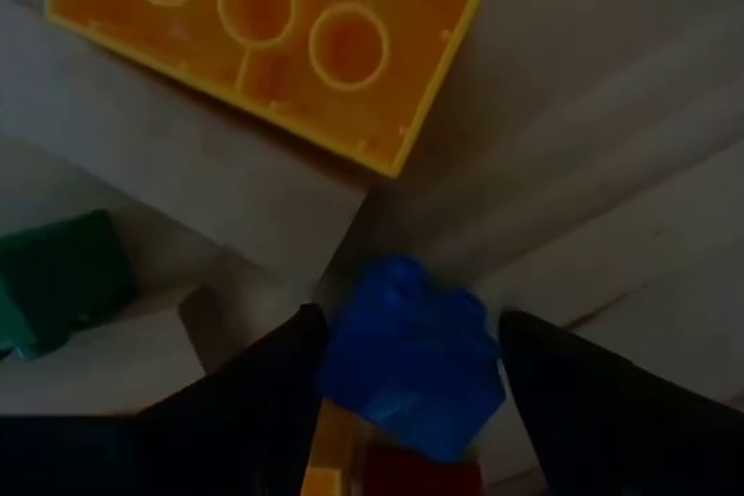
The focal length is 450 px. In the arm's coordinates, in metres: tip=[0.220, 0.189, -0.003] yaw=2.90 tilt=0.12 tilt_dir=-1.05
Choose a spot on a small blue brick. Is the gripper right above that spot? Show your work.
Small blue brick: at (412, 350)
Spot straight below the gripper: (421, 329)
Gap right in the picture ≈ -0.003 m
Gap up in the picture ≈ 0.007 m (as if seen from straight overhead; perspective puts the point's pixel below the landing spot)
Picture right, in the arm's axes = (cos(yaw), sin(yaw)) = (cos(2.90), sin(2.90)) = (-0.971, 0.239)
Picture up, in the arm's axes = (-sin(yaw), cos(yaw)) = (-0.239, -0.971)
Move = gap right × picture right + gap up × picture up = -0.003 × (-0.971, 0.239) + 0.007 × (-0.239, -0.971) = (0.001, -0.008) m
New position = tip + move = (0.220, 0.189) + (0.001, -0.008) = (0.221, 0.181) m
Distance to move = √(0.001² + (-0.008)²) = 0.008 m
Lined up (within 0.02 m)? 0.008 < 0.02, so yes
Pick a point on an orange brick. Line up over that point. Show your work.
Orange brick: at (269, 57)
Spot straight below the gripper: (421, 329)
Gap right in the picture ≈ -0.027 m
Gap up in the picture ≈ 0.059 m
Picture right, in the arm's axes = (cos(yaw), sin(yaw)) = (cos(2.90), sin(2.90)) = (-0.971, 0.239)
Picture up, in the arm's axes = (-sin(yaw), cos(yaw)) = (-0.239, -0.971)
Move = gap right × picture right + gap up × picture up = -0.027 × (-0.971, 0.239) + 0.059 × (-0.239, -0.971) = (0.012, -0.064) m
New position = tip + move = (0.220, 0.189) + (0.012, -0.064) = (0.232, 0.125) m
Distance to move = √(0.012² + (-0.064)²) = 0.065 m
Lined up already (within 0.02 m)? 0.065 ≥ 0.02, so no
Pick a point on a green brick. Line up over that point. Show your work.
Green brick: at (19, 291)
Spot straight below the gripper: (421, 329)
Gap right in the picture ≈ -0.077 m
Gap up in the picture ≈ 0.018 m
Picture right, in the arm's axes = (cos(yaw), sin(yaw)) = (cos(2.90), sin(2.90)) = (-0.971, 0.239)
Picture up, in the arm's axes = (-sin(yaw), cos(yaw)) = (-0.239, -0.971)
Move = gap right × picture right + gap up × picture up = -0.077 × (-0.971, 0.239) + 0.018 × (-0.239, -0.971) = (0.070, -0.036) m
New position = tip + move = (0.220, 0.189) + (0.070, -0.036) = (0.290, 0.153) m
Distance to move = √(0.070² + (-0.036)²) = 0.079 m
Lined up already (within 0.02 m)? 0.079 ≥ 0.02, so no
